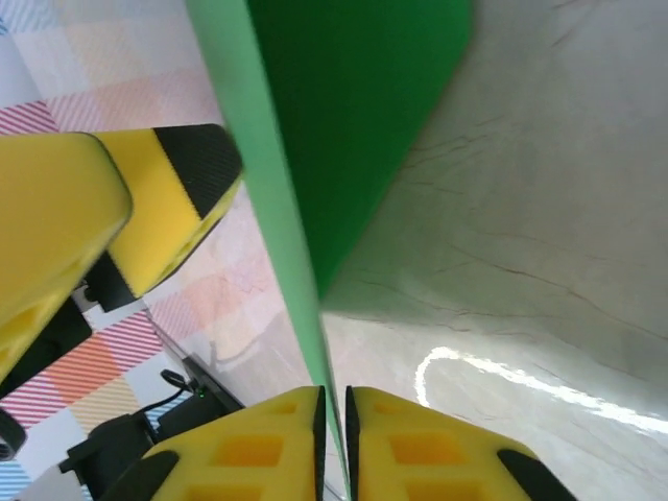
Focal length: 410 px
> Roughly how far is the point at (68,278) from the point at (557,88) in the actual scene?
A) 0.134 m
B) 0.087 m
B) 0.087 m
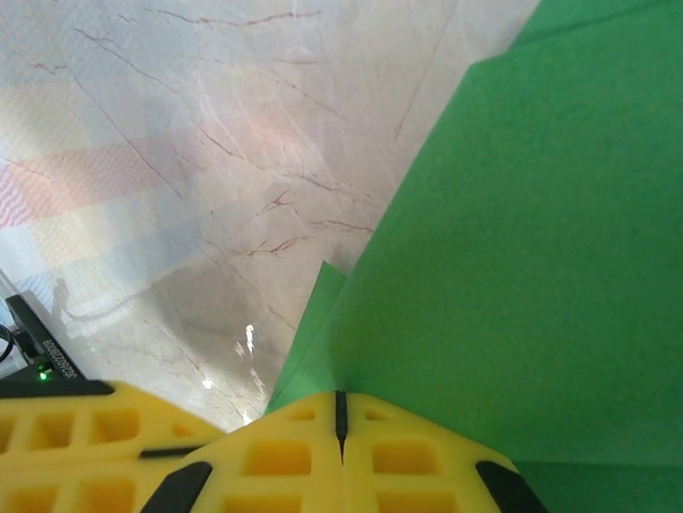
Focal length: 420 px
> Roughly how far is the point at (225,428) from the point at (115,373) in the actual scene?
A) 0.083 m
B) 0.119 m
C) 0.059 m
B) 0.119 m
